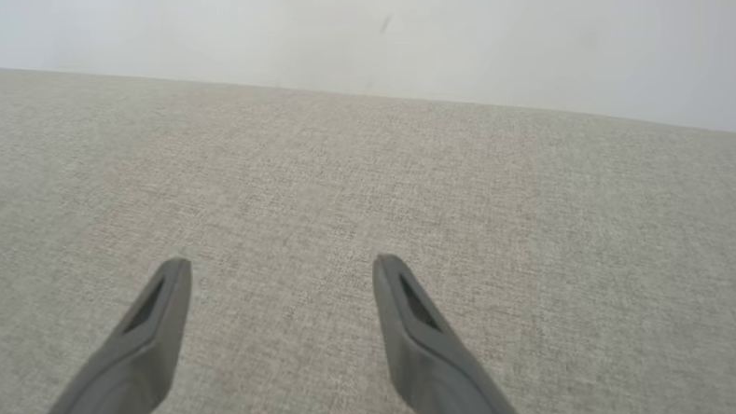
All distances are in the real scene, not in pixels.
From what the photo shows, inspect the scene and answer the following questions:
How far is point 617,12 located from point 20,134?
0.46m

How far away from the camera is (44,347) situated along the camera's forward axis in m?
0.13

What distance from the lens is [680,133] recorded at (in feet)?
0.89

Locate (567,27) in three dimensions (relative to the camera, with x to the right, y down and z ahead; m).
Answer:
(0.169, -0.153, 0.439)

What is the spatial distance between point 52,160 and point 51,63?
1.561 ft

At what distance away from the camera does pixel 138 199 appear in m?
0.19

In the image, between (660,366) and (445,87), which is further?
(445,87)

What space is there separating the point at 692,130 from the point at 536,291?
0.599 feet

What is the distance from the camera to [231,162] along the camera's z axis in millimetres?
222

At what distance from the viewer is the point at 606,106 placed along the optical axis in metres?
0.46

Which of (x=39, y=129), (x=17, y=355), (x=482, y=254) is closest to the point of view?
(x=17, y=355)

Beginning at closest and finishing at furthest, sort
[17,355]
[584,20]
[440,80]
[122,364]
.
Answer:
1. [122,364]
2. [17,355]
3. [584,20]
4. [440,80]

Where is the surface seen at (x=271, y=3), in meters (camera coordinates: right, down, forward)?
(-0.100, -0.208, 0.482)

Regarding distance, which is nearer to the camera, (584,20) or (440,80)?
(584,20)

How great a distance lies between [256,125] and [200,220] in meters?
0.10

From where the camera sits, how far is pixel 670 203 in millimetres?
205

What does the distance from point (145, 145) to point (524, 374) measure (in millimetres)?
210

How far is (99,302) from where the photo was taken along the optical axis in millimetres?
143

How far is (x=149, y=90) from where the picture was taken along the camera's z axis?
1.027 ft

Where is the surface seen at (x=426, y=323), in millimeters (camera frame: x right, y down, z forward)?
(12, 23, 93)

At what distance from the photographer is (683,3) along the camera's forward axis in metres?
0.41

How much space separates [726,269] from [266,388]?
16.0 centimetres

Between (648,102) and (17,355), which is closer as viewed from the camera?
(17,355)
